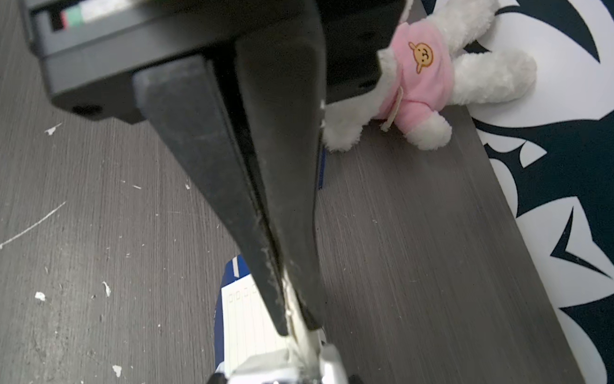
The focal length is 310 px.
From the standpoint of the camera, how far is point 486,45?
0.513 m

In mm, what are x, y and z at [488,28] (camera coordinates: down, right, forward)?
(-232, 278, 510)

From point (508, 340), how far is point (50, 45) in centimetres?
47.4

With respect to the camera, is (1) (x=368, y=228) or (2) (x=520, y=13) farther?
(2) (x=520, y=13)

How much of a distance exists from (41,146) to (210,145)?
412 millimetres

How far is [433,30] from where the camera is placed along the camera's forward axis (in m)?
0.448

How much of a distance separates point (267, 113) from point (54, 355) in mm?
345

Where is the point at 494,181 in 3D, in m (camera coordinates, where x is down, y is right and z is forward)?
(-0.012, 0.282, 0.487)

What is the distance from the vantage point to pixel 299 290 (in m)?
0.092

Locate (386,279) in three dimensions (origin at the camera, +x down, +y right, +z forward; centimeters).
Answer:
(10.0, 9.6, 38.0)

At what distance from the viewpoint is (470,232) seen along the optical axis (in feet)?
1.435

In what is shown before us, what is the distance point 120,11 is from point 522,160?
522 mm

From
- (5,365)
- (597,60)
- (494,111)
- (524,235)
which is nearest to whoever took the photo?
(5,365)

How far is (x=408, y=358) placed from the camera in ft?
1.132

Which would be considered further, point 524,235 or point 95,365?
point 524,235

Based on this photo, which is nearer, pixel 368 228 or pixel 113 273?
pixel 113 273

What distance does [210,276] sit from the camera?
34.0cm

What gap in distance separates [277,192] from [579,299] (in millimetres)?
478

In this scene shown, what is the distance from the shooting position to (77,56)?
0.078 metres

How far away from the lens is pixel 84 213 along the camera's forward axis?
342 millimetres

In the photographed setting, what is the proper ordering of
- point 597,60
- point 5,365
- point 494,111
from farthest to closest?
point 494,111, point 597,60, point 5,365

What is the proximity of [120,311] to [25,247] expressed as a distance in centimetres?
12.1

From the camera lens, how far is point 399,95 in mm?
428
